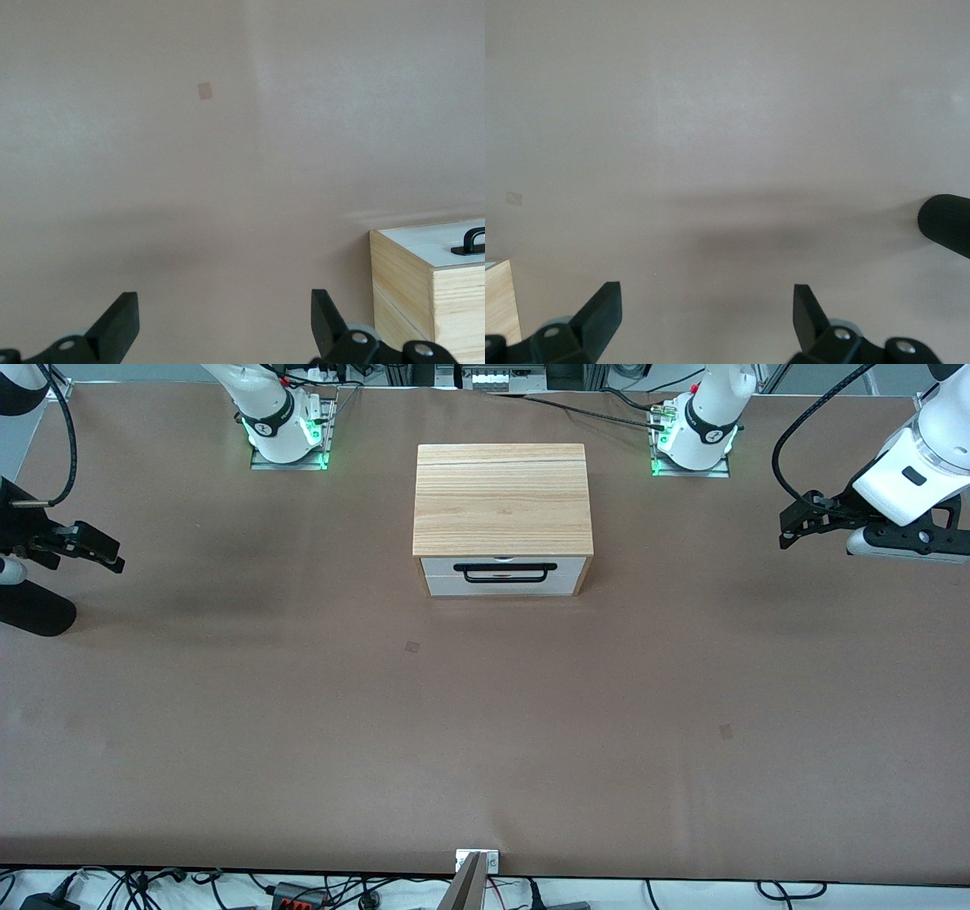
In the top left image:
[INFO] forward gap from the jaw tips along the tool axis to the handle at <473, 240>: 26.6 centimetres
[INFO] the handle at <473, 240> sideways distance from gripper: Right 34.9 centimetres
